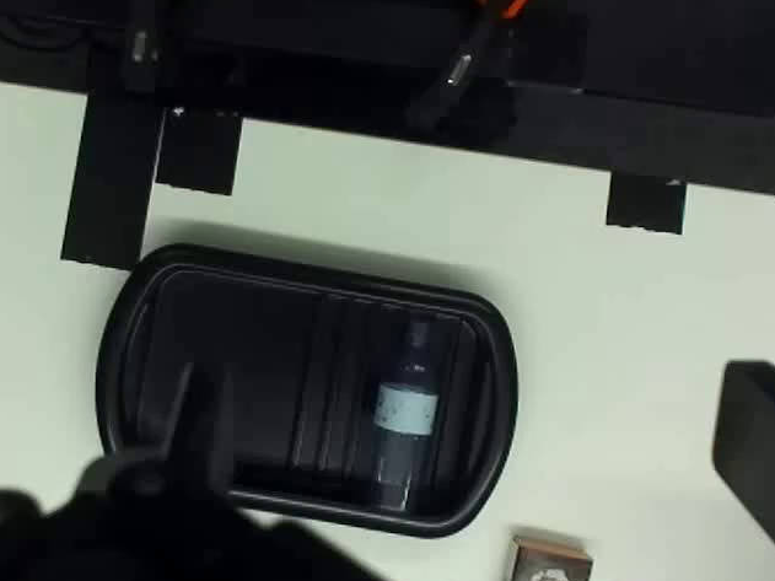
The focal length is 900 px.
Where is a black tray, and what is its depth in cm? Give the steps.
Location: (295, 324)
Opposite edges: (100, 355), (513, 427)
Apparent size = √((513 - 100)² + (427 - 355)²) = 419 px
Real size ≈ 25.9 cm
Distance from the camera = focal length × real size / apparent size = 900 × 25.9 / 419 = 55.6 cm
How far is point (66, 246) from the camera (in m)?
0.583
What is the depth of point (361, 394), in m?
0.578
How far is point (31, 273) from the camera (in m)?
0.584
